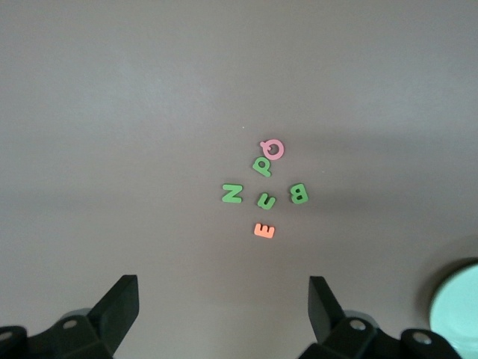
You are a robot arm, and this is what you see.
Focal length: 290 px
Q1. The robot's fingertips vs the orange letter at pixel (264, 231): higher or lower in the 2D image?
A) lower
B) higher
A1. A

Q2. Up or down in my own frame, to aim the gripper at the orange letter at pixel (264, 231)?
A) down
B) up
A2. A

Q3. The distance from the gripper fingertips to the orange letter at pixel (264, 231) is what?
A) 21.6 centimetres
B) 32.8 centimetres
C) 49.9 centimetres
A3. B

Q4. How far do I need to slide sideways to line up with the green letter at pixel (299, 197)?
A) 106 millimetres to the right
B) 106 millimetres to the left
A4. A

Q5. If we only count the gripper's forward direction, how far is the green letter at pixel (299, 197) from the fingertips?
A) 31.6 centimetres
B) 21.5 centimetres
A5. A

